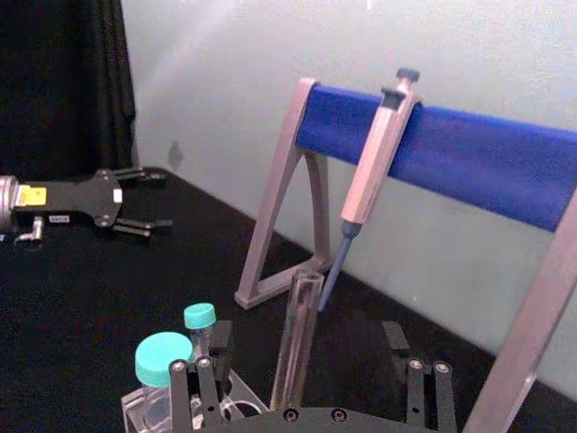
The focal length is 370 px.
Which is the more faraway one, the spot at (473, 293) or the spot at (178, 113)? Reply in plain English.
It would be the spot at (178, 113).

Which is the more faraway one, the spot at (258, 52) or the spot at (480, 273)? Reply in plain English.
It would be the spot at (258, 52).

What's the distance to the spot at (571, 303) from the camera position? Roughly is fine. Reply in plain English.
The camera is 14 inches from the spot at (571, 303).

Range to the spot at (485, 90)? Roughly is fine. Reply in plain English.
Maybe 15 inches.

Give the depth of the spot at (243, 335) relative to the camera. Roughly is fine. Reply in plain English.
I'd estimate 16 inches.

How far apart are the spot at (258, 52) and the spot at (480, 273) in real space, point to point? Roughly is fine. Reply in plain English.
I'd say 18 inches.

